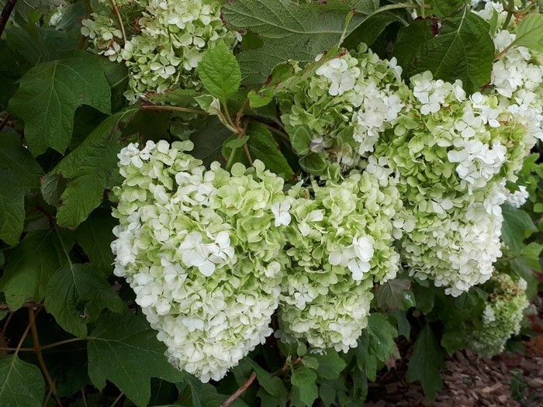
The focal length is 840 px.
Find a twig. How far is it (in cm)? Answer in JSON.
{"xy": [39, 355], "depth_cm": 103.0}
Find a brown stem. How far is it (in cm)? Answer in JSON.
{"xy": [173, 108], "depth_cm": 79.2}
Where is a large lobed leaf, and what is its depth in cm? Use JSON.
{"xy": [90, 169], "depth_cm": 82.4}
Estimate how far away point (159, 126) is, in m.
0.87
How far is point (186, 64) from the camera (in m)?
0.82
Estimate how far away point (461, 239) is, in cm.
83.2
